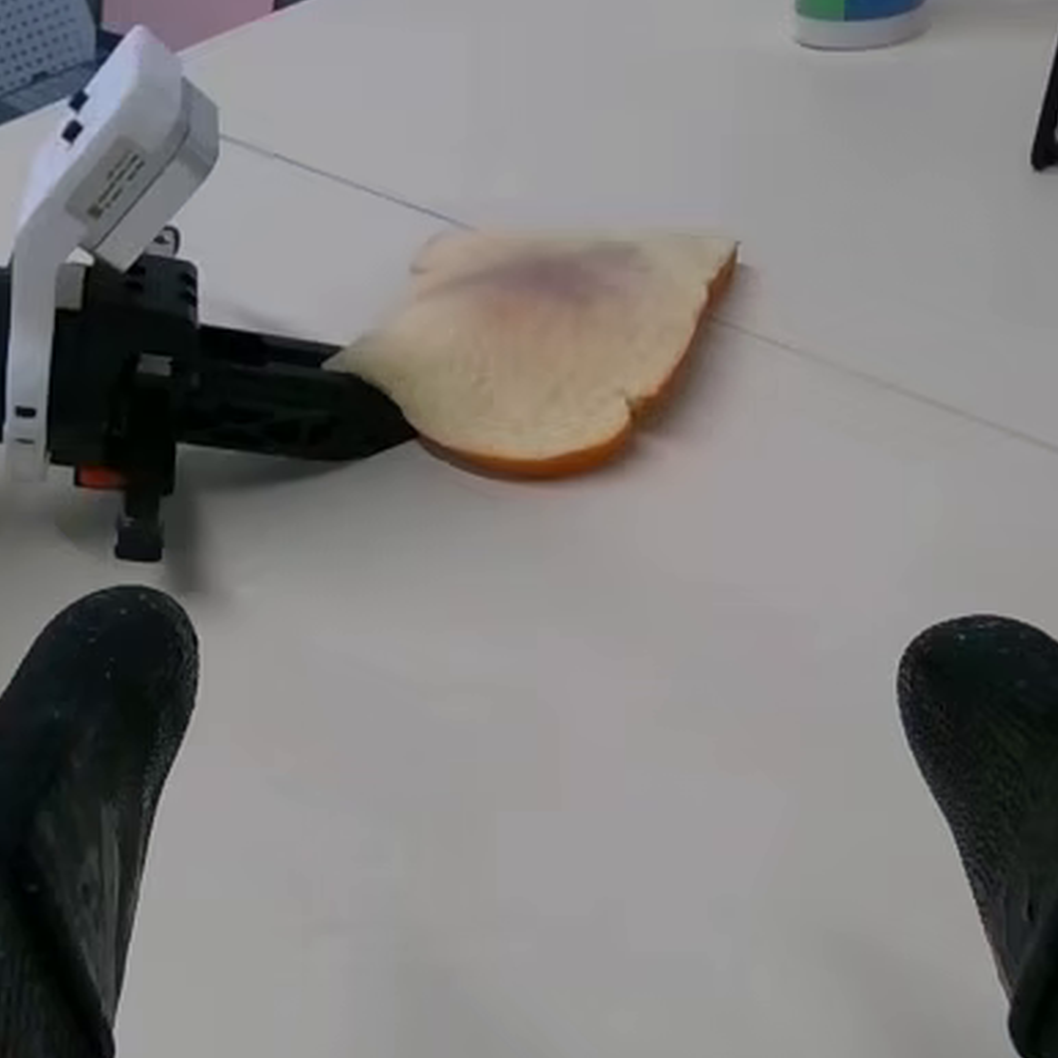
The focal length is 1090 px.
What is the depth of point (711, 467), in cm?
29.6
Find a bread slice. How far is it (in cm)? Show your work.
Pixel: (524, 352)
Edges: (344, 352), (686, 357)
Span in the image = sqrt((686 - 344)^2 + (357 - 352)^2) = 342 px
Real span: about 10.5 cm
Distance from the camera = focal length * real span / span in the image = 1090 * 10.5 / 342 = 33.5 cm
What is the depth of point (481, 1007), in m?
0.19
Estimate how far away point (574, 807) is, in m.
0.22
